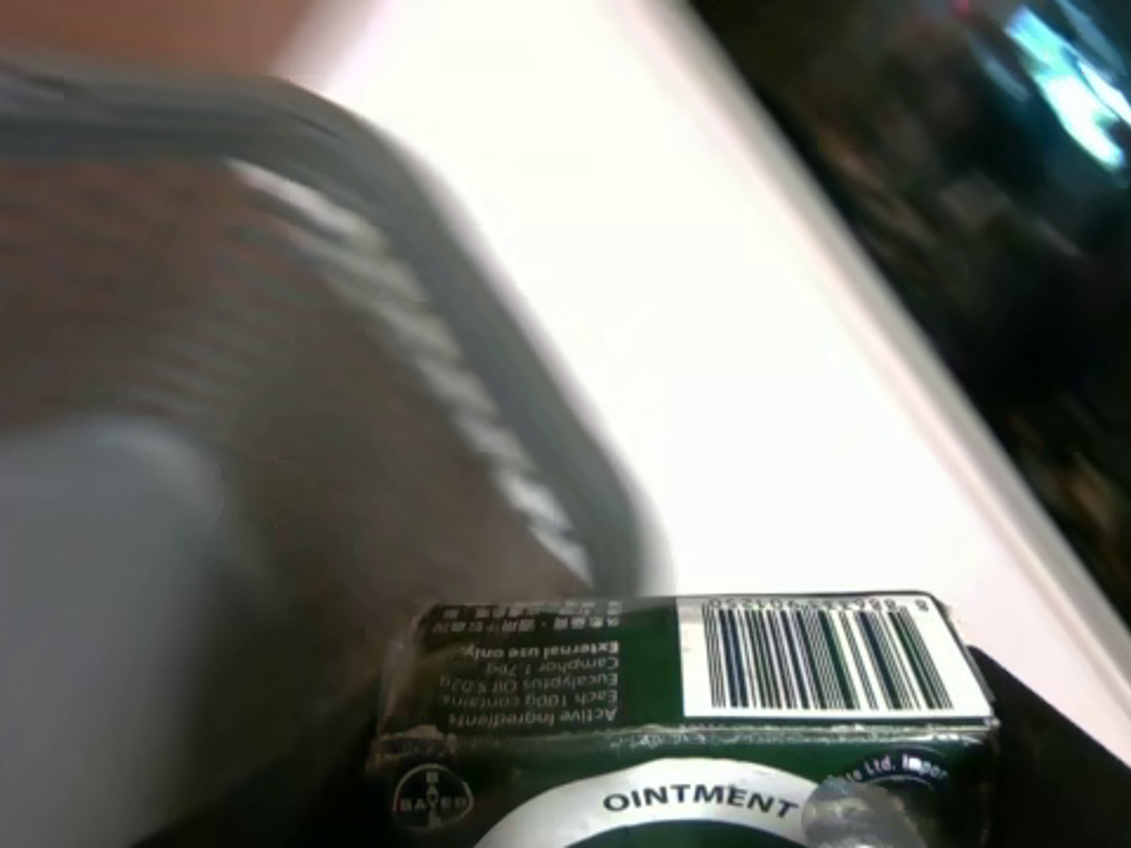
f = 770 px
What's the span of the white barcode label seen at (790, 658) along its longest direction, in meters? About 0.028 meters.
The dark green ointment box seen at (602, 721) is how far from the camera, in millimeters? About 67 millimeters.
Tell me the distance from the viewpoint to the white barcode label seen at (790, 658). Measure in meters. About 0.074 meters.
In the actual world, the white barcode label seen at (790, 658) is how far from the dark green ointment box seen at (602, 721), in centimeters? About 1.9 centimeters.
